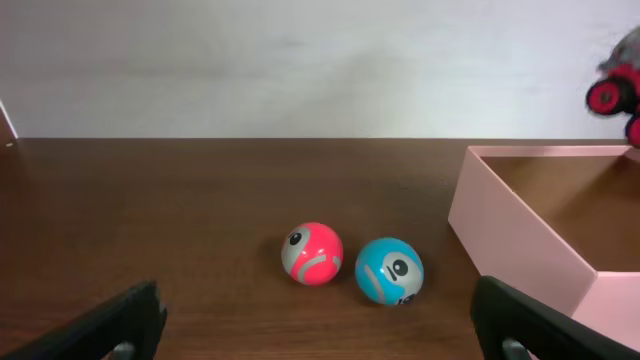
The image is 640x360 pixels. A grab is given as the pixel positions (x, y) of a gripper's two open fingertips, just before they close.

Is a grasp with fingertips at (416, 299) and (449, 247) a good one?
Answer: No

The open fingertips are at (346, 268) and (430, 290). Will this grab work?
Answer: Yes

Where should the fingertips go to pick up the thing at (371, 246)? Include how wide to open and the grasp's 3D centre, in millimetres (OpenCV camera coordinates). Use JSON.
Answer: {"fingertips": [[344, 275], [428, 276]], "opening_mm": 75, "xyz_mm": [58, 85, 288]}

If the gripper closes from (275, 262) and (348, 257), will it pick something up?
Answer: Yes

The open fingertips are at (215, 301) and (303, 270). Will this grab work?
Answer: No

